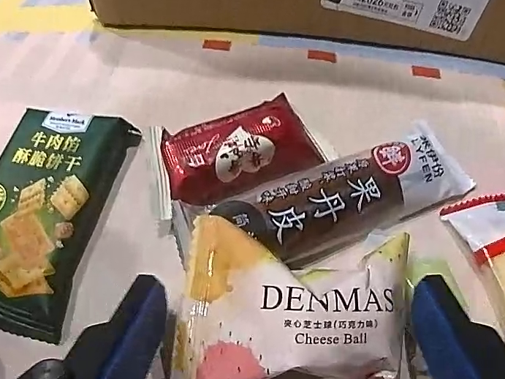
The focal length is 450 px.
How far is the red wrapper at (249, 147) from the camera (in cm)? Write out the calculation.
True size ≈ 5.0 cm
Opposite edges: (167, 175), (306, 128)
Size in pixels = √((306 − 167)² + (175 − 128)²) = 147 px
Depth = focal length × true size ÷ size in pixels = 450 × 5.0 ÷ 147 = 15.3 cm
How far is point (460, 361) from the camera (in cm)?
7.6
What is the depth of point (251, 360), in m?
0.101
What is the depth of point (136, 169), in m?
0.160
